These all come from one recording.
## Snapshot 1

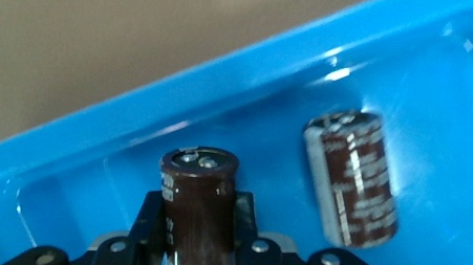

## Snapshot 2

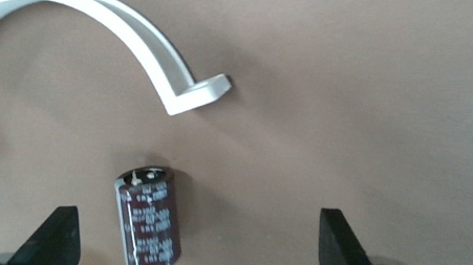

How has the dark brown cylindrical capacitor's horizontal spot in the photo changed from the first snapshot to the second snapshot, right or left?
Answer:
Left
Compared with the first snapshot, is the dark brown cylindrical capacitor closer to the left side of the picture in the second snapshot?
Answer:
Yes
